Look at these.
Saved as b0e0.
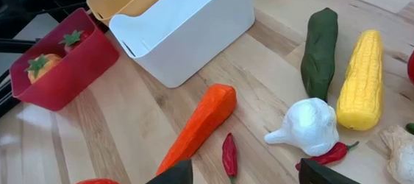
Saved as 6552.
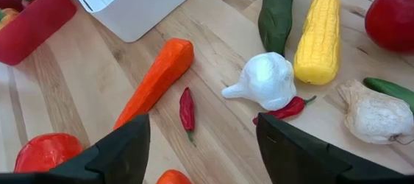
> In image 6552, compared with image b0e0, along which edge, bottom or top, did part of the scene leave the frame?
top
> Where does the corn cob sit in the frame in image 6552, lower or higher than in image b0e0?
higher
